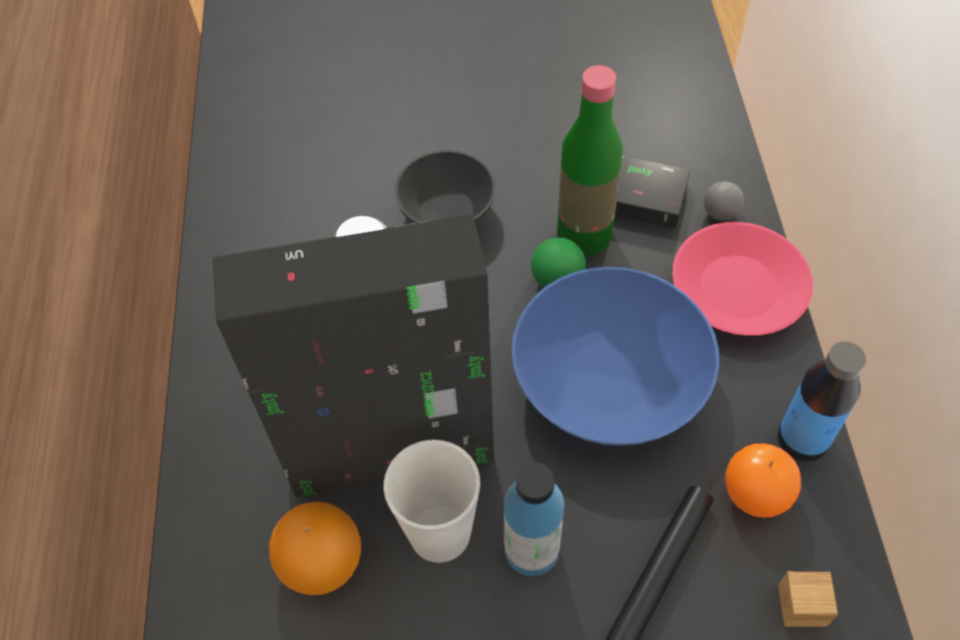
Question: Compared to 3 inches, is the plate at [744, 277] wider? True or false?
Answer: true

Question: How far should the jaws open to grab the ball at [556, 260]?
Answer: Best guess: 2.1 inches.

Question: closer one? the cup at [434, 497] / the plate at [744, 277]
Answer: The cup is nearer the lens.

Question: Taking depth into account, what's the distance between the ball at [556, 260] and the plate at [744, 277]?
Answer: It comes to 8.1 inches.

